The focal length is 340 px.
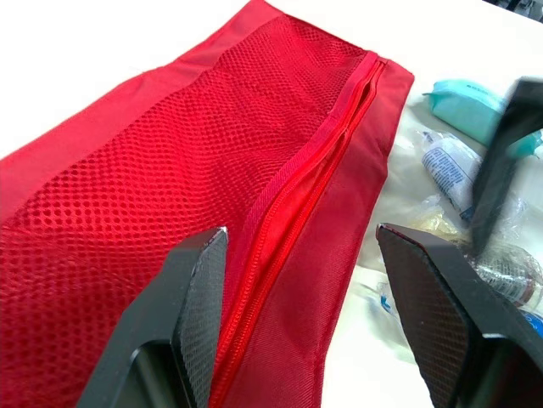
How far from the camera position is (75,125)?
0.17 meters

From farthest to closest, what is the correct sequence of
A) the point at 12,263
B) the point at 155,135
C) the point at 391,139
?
the point at 391,139 > the point at 155,135 > the point at 12,263

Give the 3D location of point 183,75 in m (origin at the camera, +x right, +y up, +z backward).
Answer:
(-0.059, 0.087, -0.220)

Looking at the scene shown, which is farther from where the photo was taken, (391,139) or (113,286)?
(391,139)

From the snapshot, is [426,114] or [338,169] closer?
[338,169]

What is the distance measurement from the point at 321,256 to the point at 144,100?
0.444 ft

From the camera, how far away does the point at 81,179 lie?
141 millimetres

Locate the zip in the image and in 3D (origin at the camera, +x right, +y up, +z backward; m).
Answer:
[315,161], at (0.024, 0.024, -0.187)

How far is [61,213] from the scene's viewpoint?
128mm

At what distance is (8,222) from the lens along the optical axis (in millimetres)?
125

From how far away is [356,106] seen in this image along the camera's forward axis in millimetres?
242

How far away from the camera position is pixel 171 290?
2.62 inches

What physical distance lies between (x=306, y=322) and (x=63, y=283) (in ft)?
0.32

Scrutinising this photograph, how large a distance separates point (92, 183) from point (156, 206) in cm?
2.8

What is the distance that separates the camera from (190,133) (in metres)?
0.19

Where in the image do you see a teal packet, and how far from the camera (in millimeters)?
[467, 101], 267 millimeters

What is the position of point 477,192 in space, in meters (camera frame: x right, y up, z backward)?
(0.102, 0.007, -0.164)

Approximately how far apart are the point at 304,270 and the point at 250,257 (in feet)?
0.10

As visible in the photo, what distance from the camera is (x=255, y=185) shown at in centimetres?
16.9
